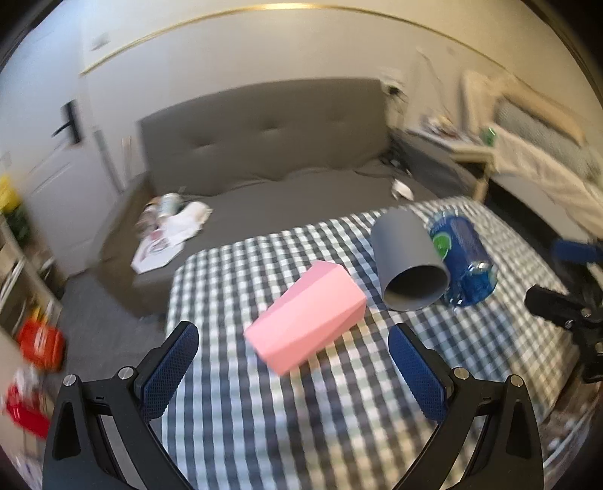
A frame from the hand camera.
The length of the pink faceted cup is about 9.6 cm.
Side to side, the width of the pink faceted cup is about 5.8 cm.
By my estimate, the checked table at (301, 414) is 15.9 cm from the camera.
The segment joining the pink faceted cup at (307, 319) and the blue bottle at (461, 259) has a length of 16.4 cm.
